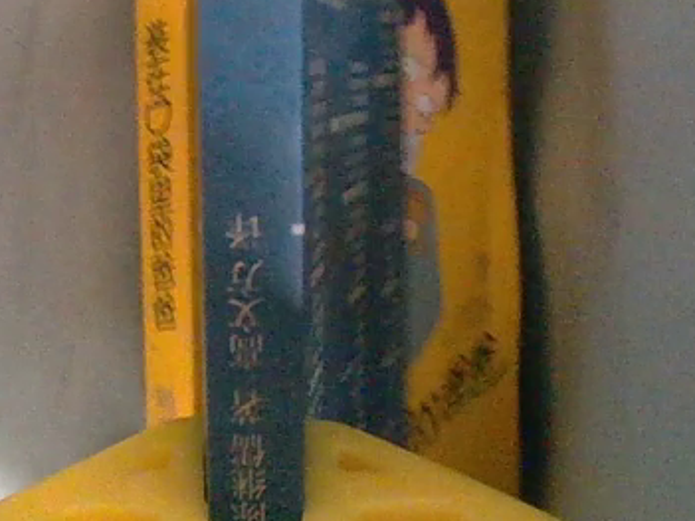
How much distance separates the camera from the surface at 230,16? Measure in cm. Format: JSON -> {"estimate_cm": 6.3}
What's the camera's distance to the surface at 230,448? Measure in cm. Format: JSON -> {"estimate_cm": 6.9}
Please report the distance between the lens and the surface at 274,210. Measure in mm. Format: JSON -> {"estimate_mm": 66}
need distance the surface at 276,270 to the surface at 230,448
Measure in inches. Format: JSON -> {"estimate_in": 0.6}
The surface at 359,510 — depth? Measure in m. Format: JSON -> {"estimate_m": 0.074}
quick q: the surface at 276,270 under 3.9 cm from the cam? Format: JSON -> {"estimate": false}
